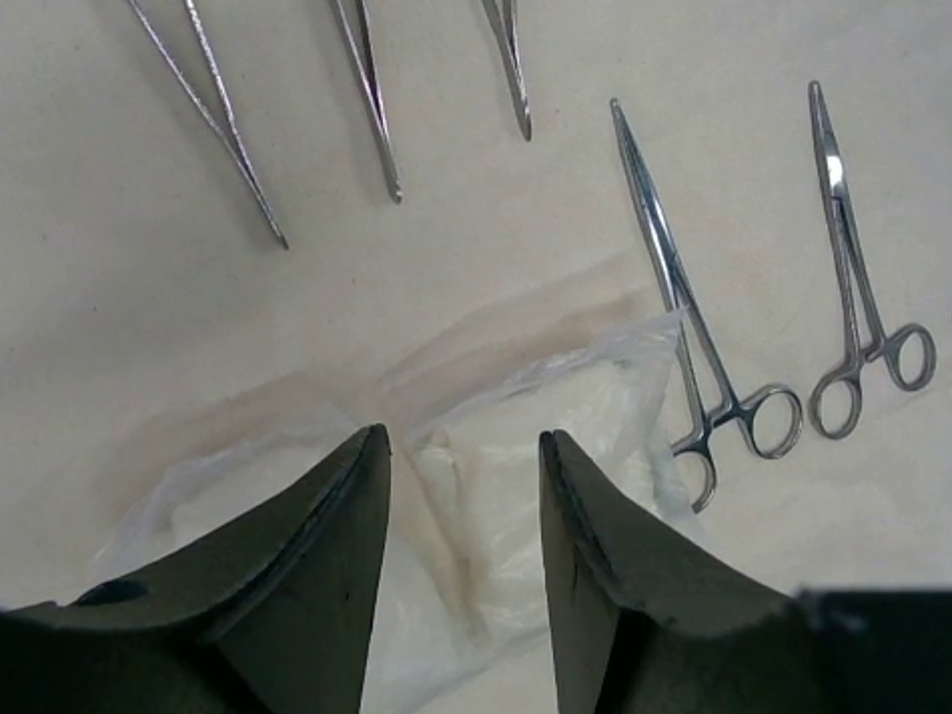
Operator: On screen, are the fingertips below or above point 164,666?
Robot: above
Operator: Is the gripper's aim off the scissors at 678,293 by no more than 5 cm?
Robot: nope
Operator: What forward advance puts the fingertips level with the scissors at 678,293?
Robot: around 11.5 cm
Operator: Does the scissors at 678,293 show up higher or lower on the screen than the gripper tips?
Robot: higher
